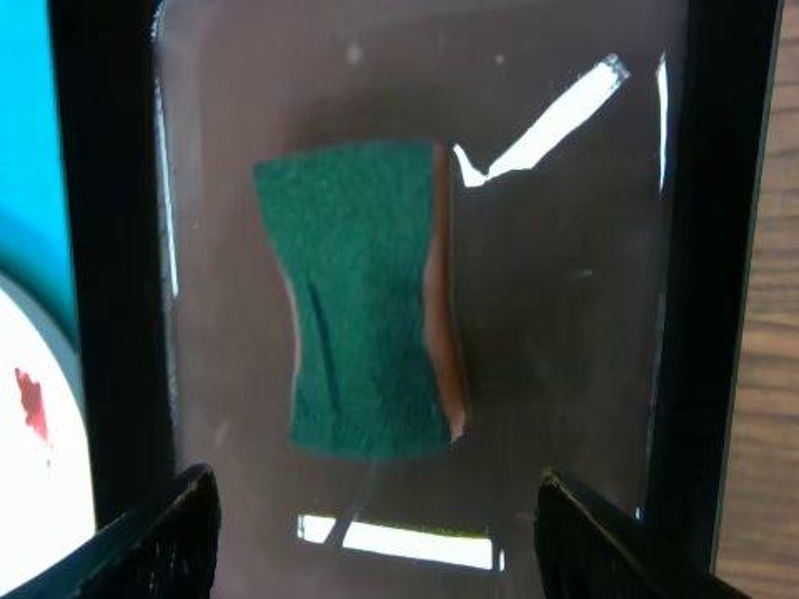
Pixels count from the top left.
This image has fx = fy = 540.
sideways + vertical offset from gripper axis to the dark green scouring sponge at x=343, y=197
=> Left: 0.9 cm / up: 3.3 cm.
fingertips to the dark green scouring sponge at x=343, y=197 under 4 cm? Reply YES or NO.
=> NO.
